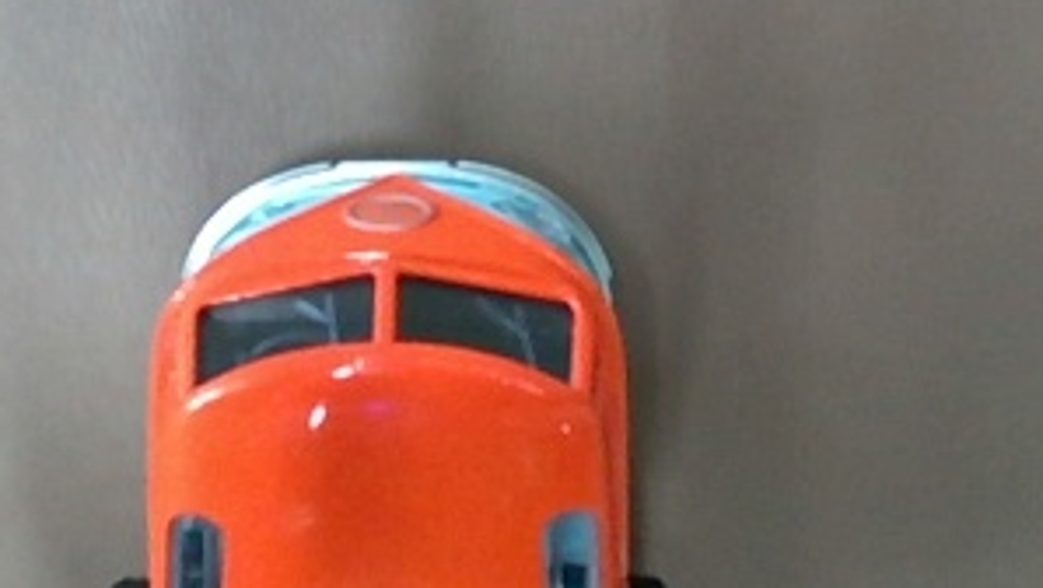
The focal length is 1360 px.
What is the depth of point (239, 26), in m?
0.167
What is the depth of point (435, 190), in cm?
14.1
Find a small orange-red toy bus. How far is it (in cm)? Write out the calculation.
Pixel: (393, 383)
Opposite edges: (152, 560), (628, 560)
Size in pixels = 628 − 152 = 476 px
Real size ≈ 4.3 cm
Depth = focal length × real size / size in pixels = 1360 × 4.3 / 476 = 12.3 cm
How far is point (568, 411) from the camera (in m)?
0.121
